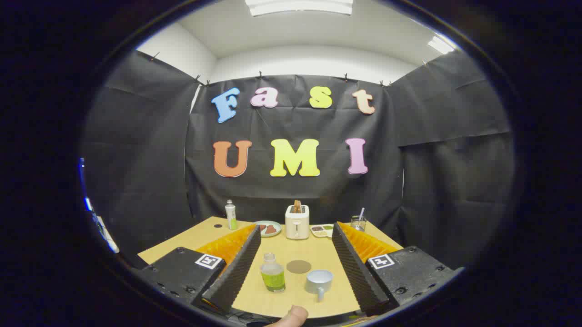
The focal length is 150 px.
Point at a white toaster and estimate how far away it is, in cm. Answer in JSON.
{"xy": [297, 221], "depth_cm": 69.1}
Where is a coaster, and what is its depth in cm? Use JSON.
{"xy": [298, 266], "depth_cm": 43.6}
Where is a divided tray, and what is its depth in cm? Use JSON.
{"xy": [322, 230], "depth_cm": 76.9}
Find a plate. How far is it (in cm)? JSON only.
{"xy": [268, 228], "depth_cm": 78.5}
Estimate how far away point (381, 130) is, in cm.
102.9
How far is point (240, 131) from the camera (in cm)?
105.0
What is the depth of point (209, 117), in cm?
105.1
